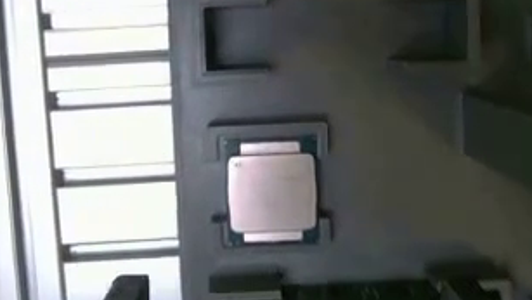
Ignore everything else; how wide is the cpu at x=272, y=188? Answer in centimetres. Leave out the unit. 4.2
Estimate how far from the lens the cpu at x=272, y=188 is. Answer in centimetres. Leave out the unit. 32.0
